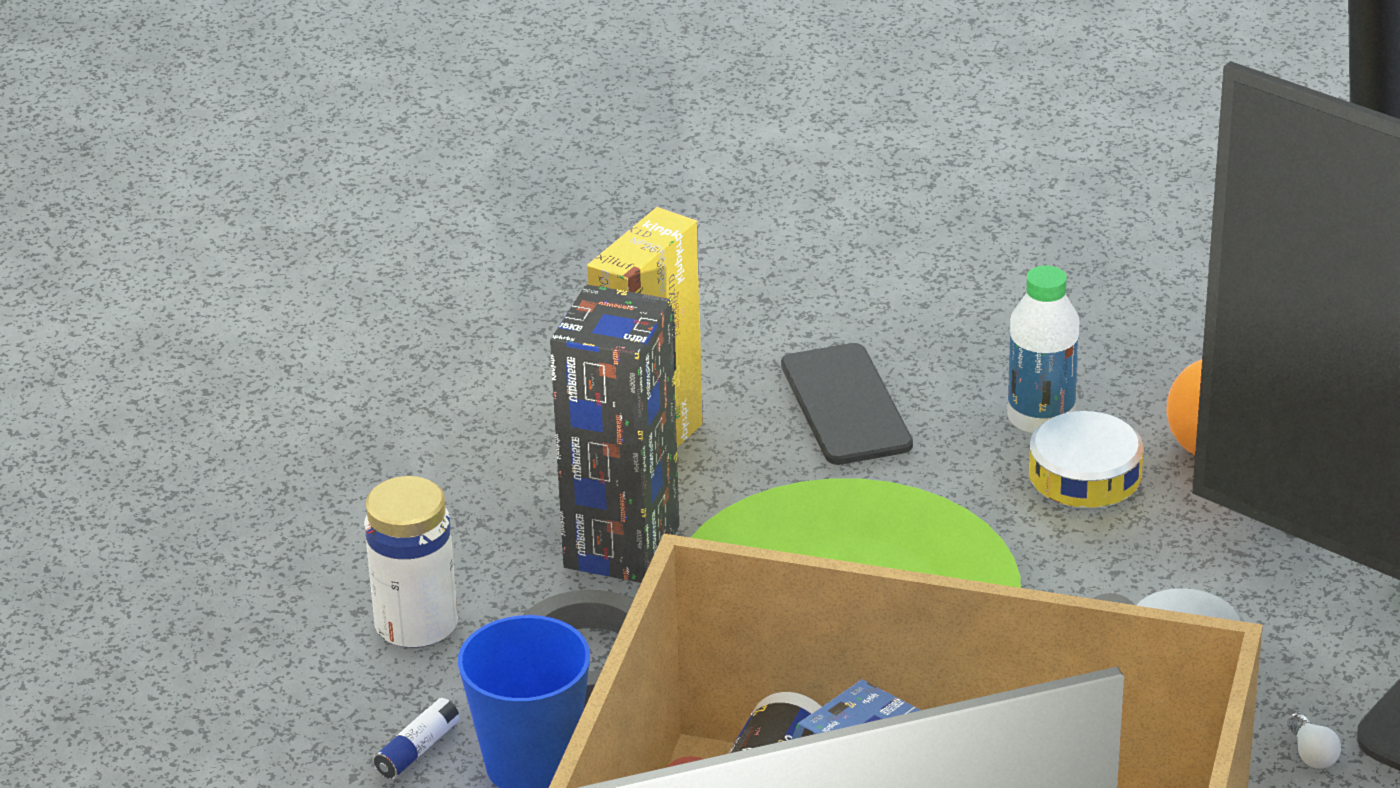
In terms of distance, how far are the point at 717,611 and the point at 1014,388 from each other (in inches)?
17.21

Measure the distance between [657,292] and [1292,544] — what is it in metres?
0.50

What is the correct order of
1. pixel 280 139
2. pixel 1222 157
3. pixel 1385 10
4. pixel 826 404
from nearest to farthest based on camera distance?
pixel 1222 157 → pixel 1385 10 → pixel 826 404 → pixel 280 139

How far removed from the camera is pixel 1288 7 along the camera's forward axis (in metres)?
3.25

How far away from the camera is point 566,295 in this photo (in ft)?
9.52

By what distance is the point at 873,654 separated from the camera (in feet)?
7.77

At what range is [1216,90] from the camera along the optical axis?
3.14 metres

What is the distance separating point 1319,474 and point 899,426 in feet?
1.32

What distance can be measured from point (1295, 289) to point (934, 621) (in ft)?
1.08

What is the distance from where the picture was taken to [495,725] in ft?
7.78

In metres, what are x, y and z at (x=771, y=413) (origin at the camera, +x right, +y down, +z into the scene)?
(0.056, 0.015, 2.762)

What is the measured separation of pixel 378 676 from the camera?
2.52 m

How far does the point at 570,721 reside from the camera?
2.38 m

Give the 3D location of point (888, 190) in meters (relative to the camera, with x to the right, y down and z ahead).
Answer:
(0.160, -0.173, 3.017)

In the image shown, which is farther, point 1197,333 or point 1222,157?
point 1197,333

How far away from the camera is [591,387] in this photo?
98.58 inches

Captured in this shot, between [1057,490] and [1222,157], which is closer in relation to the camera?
[1222,157]
